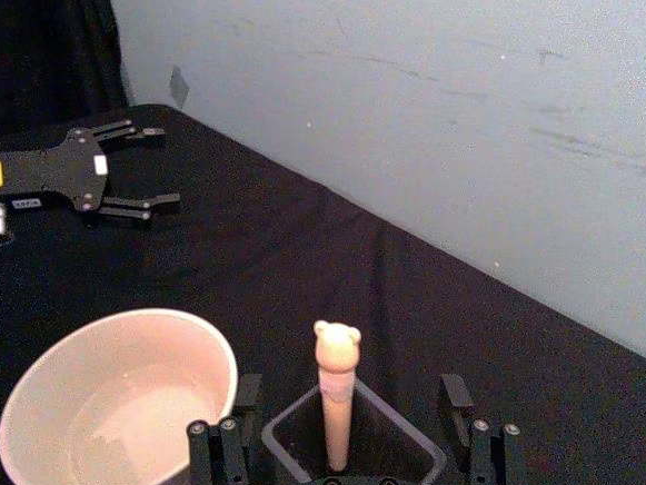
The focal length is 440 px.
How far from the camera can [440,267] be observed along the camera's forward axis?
466mm

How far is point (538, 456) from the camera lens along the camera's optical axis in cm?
30.5

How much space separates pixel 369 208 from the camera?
22.20 inches

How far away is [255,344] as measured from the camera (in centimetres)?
38.1

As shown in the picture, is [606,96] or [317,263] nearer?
[606,96]

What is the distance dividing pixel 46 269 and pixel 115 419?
22.4 cm

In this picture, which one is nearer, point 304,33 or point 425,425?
point 425,425

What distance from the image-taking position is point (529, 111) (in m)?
0.37

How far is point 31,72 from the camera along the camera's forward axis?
2.727 feet

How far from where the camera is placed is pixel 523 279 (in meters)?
0.44

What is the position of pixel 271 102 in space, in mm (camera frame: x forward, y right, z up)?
(618, -71, 196)

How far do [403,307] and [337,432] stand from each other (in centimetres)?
22.4

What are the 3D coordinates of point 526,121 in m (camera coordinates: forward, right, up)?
(0.376, 0.177, 0.105)

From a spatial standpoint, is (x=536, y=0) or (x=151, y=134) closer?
(x=536, y=0)

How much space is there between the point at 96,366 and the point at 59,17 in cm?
77.1

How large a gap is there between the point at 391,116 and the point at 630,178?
23.5 centimetres

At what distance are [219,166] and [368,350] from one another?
0.39 meters

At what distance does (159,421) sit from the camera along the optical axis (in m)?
0.31

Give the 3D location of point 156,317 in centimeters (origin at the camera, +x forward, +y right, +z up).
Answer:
(31.2, -11.9, -5.4)

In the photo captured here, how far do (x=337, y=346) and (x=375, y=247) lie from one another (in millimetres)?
320

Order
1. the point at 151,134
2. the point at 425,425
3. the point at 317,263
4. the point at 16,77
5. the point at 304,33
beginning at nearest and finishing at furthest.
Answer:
the point at 425,425 < the point at 151,134 < the point at 317,263 < the point at 304,33 < the point at 16,77

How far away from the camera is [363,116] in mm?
508

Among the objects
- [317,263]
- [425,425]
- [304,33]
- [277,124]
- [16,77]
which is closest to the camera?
[425,425]
